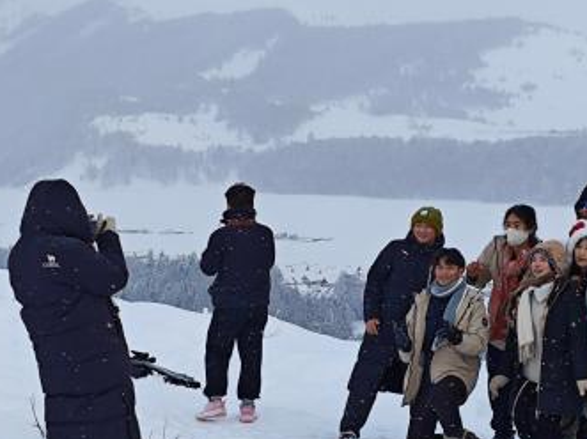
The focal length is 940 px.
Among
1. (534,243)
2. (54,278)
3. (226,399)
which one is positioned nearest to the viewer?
(54,278)

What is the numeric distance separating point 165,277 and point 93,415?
248 feet

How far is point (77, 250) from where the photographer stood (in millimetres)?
4690

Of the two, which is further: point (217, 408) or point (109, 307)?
point (217, 408)

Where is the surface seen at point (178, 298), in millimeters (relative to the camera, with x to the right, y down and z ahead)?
(-8399, 5834, 69570)

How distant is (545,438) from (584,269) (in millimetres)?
1309

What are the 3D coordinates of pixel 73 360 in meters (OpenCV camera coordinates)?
(-1.09, 0.70, 4.73)

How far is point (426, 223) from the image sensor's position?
25.9 feet

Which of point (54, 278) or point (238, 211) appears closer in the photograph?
point (54, 278)

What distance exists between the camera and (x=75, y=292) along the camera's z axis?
4741 mm

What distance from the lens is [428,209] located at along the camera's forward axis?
7947 millimetres

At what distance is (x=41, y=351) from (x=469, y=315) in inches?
146

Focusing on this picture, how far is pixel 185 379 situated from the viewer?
8676mm

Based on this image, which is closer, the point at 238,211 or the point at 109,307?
the point at 109,307

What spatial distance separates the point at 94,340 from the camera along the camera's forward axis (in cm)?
476

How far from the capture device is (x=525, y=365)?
7146 millimetres

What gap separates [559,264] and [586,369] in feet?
2.67

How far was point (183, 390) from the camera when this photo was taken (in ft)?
33.5

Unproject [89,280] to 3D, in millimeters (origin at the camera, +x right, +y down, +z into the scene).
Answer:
(-995, 304, 4695)

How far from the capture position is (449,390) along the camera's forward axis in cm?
739

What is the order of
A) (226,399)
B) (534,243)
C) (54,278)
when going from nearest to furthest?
(54,278) → (534,243) → (226,399)

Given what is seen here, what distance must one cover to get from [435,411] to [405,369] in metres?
0.55

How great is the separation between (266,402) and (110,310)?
5619 millimetres
